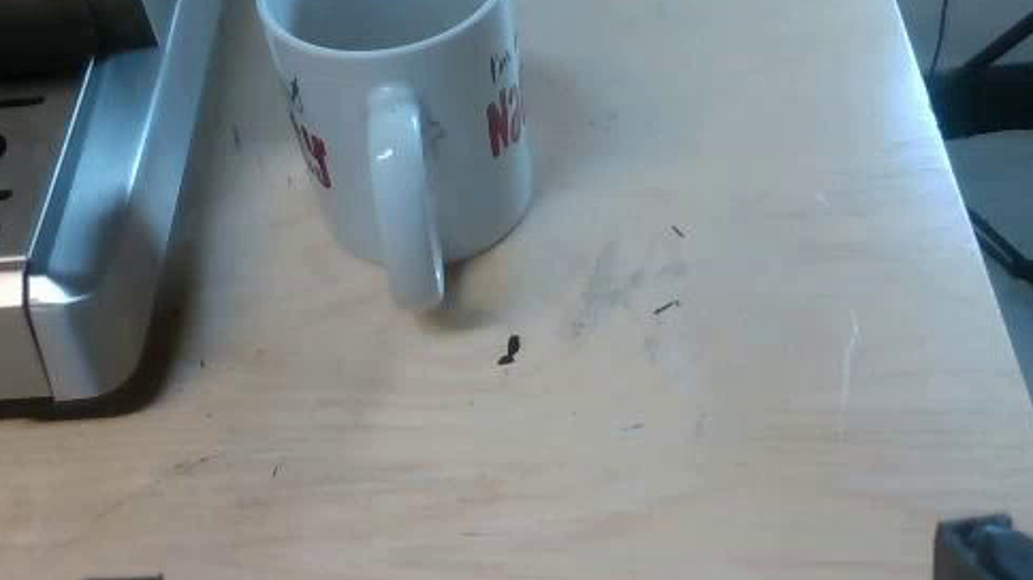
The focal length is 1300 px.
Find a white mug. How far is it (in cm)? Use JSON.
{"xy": [387, 5], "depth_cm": 46.8}
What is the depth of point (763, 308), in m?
0.444
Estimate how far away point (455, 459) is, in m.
0.413
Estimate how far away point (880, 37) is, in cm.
53.4
